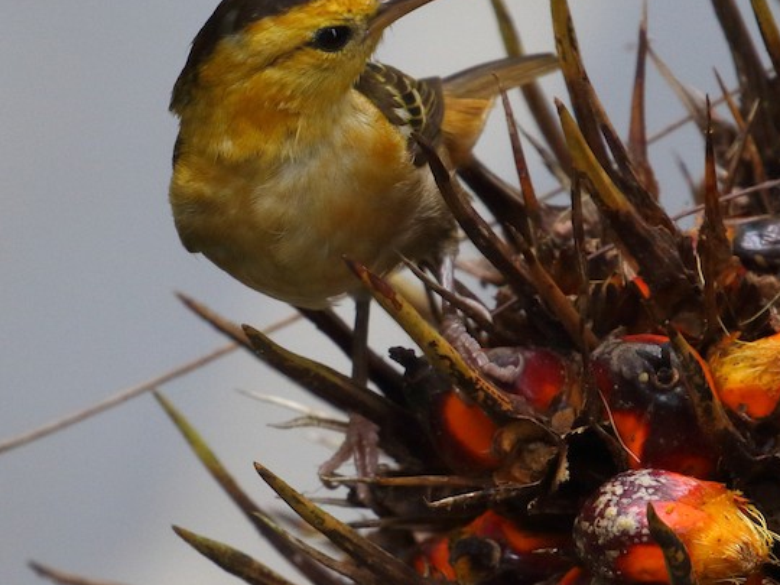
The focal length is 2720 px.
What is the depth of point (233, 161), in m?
0.498
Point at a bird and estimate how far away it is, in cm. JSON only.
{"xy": [321, 137], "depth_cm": 49.4}
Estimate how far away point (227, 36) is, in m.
0.492
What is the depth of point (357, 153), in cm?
48.8
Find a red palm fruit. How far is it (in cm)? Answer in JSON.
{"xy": [683, 513], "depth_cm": 38.1}
